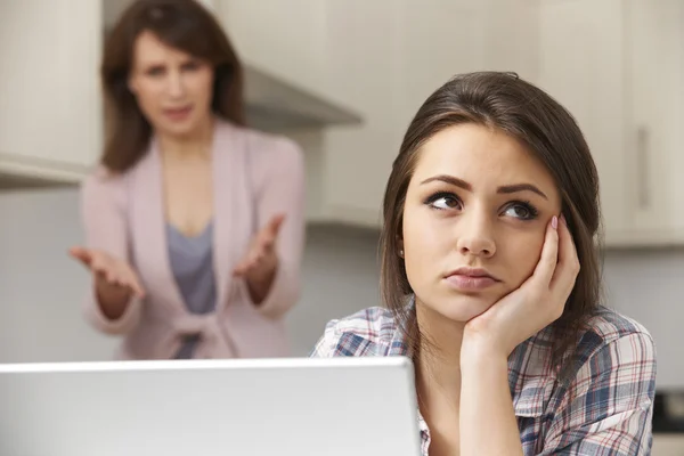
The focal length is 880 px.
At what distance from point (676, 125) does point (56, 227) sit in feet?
6.40

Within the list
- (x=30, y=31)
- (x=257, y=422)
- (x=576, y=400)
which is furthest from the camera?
(x=30, y=31)

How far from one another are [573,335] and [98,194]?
1.67 m

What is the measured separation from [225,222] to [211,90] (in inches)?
14.2

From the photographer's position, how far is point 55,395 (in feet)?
2.09

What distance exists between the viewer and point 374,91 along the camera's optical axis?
8.88ft

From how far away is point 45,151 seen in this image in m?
2.26

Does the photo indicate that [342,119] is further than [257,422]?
Yes

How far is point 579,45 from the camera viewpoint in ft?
9.04

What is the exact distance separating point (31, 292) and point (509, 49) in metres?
1.65

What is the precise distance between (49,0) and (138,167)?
49 centimetres

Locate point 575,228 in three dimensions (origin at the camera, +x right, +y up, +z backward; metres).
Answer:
(0.28, 0.00, -1.04)

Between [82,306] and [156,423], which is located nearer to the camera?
[156,423]

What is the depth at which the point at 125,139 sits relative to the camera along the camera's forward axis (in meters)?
2.41

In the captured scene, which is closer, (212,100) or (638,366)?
(638,366)

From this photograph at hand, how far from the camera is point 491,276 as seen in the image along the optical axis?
97cm

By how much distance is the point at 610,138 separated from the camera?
110 inches

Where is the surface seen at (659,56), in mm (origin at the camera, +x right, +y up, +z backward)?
(995, 538, -2771)

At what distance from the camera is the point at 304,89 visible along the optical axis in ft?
8.78

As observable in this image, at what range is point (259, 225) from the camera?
7.90ft

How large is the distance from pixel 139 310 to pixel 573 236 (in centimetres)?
155

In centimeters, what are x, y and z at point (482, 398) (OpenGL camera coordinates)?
(15, -18, -92)

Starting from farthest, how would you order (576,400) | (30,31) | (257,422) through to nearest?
(30,31)
(576,400)
(257,422)
